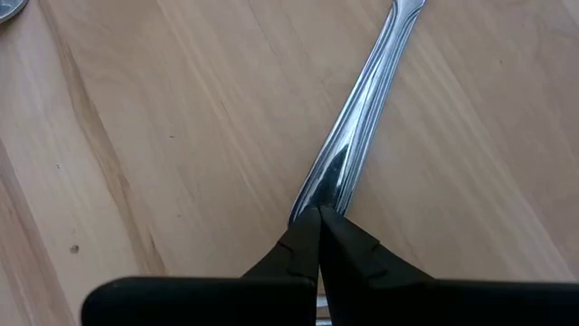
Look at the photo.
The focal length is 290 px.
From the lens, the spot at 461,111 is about 10.8cm away.
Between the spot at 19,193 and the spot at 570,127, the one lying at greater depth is the spot at 19,193.
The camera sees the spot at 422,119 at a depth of 10.9cm.
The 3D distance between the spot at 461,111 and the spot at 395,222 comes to 4.8cm.
